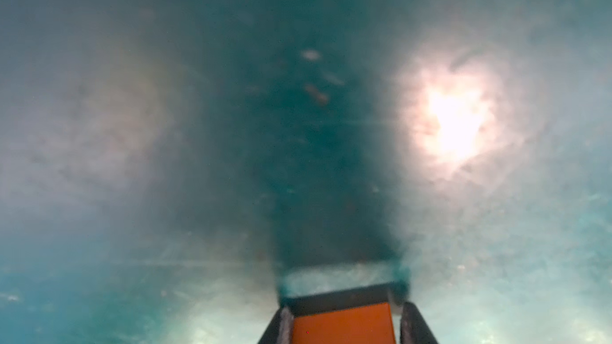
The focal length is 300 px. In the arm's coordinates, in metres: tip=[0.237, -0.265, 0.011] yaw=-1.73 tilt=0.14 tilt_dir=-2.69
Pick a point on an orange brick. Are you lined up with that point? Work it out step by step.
Orange brick: pixel (343, 340)
Going straight down, the gripper lands at: (347, 299)
Offset right in the image ≈ -0.002 m
Offset up in the image ≈ -0.006 m
Image right, in the arm's axes = (cos(yaw), sin(yaw)) = (cos(-1.73), sin(-1.73)) = (-0.159, -0.987)
Image up, in the arm's axes = (-sin(yaw), cos(yaw)) = (0.987, -0.159)
Move = offset right · image right + offset up · image up = -0.002 · (-0.159, -0.987) + (-0.006) · (0.987, -0.159) = (-0.006, 0.003) m
New position = tip + move = (0.237, -0.265) + (-0.006, 0.003) = (0.231, -0.262) m
Length of the move = √((-0.006)² + 0.003²) = 0.007 m
Lined up (within 0.02 m)? 0.007 < 0.02, so yes
